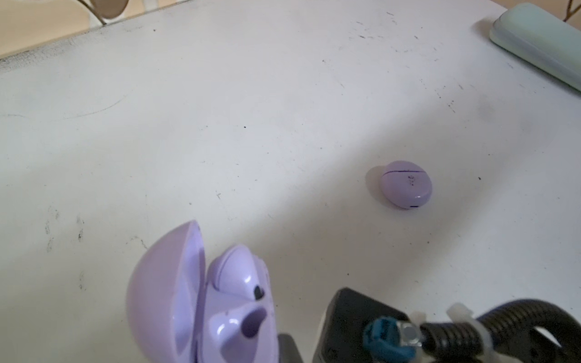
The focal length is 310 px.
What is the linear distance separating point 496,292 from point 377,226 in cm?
11.0

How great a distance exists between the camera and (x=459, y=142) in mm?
407

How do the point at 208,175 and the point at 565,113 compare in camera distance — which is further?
the point at 565,113

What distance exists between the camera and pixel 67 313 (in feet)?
0.685

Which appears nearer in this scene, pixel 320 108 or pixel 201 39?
pixel 320 108

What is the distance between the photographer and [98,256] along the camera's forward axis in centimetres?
23.6

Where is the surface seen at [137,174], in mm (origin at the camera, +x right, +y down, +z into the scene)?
(-154, -6, 285)

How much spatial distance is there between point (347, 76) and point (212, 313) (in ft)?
1.334

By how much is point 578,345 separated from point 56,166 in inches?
14.68

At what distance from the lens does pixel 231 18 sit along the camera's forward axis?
1.520 feet

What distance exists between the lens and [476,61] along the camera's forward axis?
20.45 inches

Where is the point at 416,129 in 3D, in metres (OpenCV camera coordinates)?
(0.149, -0.060, 0.404)

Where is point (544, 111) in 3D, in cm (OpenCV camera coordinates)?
(33.6, -8.9, 47.6)

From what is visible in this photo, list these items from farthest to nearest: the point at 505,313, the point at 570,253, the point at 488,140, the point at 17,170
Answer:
the point at 488,140 > the point at 570,253 > the point at 17,170 > the point at 505,313

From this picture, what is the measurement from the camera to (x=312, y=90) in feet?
1.333

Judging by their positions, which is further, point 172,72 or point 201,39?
point 201,39

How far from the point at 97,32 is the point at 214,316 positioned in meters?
0.459

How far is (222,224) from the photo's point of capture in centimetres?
27.8

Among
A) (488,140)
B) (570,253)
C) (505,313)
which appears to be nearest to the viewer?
(505,313)

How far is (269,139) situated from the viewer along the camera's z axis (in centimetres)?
34.6

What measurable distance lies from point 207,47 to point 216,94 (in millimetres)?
93

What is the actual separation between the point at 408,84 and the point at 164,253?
0.442 metres

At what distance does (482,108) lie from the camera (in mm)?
453
